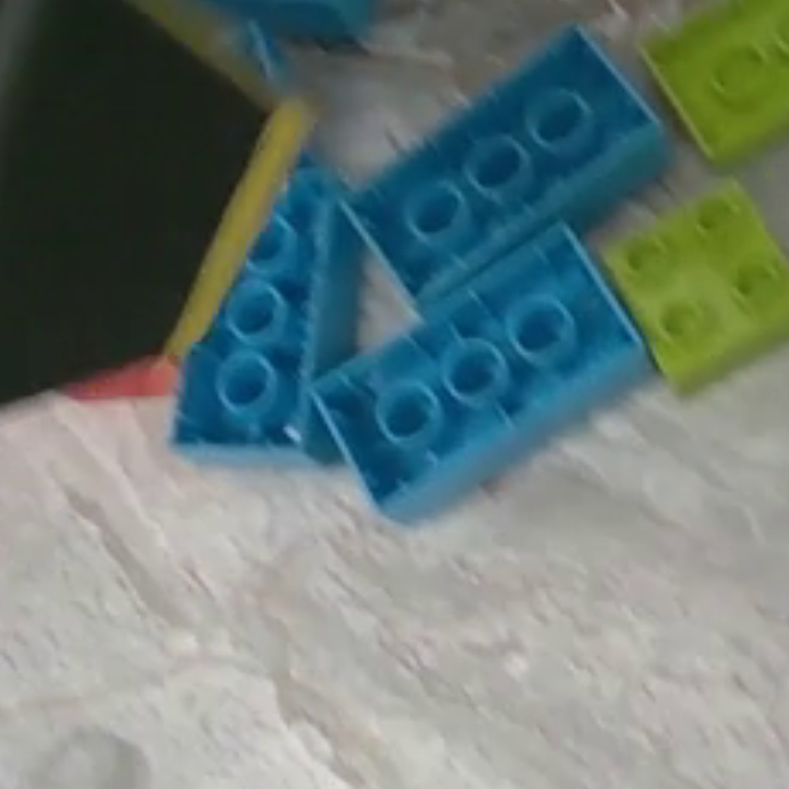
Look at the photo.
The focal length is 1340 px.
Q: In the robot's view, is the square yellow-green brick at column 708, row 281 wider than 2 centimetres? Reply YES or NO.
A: YES
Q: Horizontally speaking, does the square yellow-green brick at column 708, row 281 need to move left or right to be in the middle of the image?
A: left
